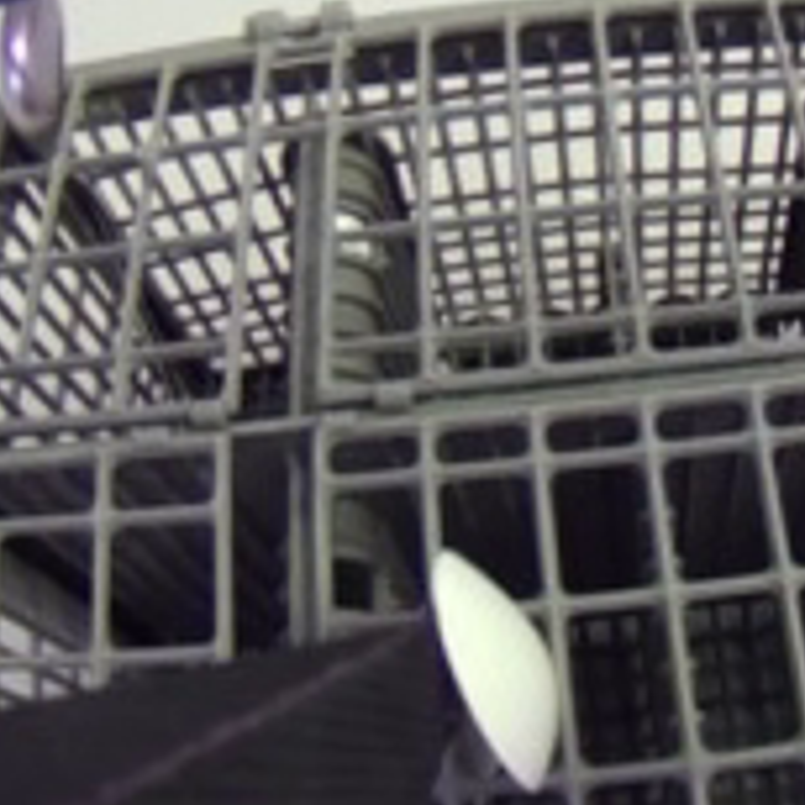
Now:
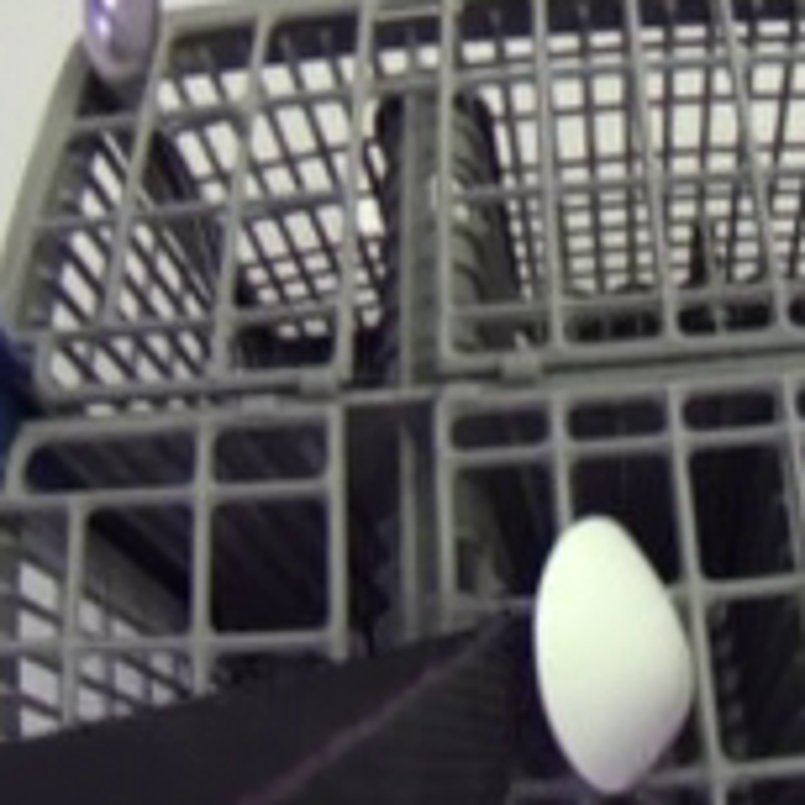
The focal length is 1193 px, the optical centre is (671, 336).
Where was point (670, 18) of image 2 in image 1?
[554, 56]
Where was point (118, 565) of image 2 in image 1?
[43, 588]
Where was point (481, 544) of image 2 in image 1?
[375, 562]
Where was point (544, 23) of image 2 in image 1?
[429, 66]
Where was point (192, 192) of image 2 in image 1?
[113, 234]
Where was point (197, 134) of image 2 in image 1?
[114, 179]
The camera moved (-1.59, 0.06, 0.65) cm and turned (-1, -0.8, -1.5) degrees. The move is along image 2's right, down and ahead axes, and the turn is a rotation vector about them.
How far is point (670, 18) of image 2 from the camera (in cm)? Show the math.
Same point in image 1: (554, 56)
Lens distortion: too large to triangulate
Depth by eye ≈ 18.5 cm
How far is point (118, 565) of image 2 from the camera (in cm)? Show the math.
Same point in image 1: (43, 588)
Lens distortion: too large to triangulate
Depth by eye ≈ 15.0 cm
